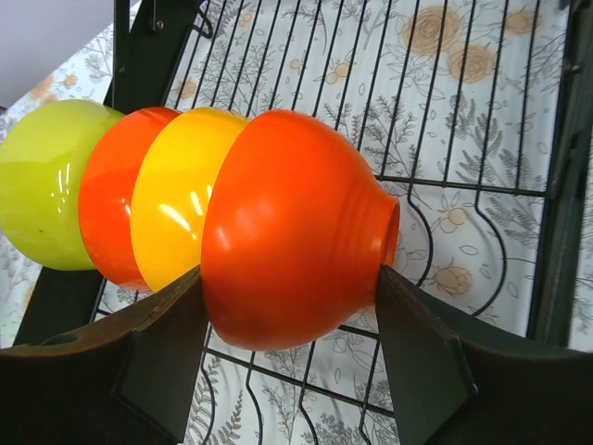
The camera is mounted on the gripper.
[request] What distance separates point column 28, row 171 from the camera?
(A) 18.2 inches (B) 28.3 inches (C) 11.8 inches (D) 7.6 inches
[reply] D
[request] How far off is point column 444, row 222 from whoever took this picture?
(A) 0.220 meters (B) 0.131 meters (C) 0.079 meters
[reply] A
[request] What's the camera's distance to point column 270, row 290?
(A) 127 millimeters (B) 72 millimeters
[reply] A
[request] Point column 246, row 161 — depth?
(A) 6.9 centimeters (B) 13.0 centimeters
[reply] B
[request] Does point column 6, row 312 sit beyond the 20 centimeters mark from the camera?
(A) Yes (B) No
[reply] A
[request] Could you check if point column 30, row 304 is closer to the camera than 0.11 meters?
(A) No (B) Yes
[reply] A
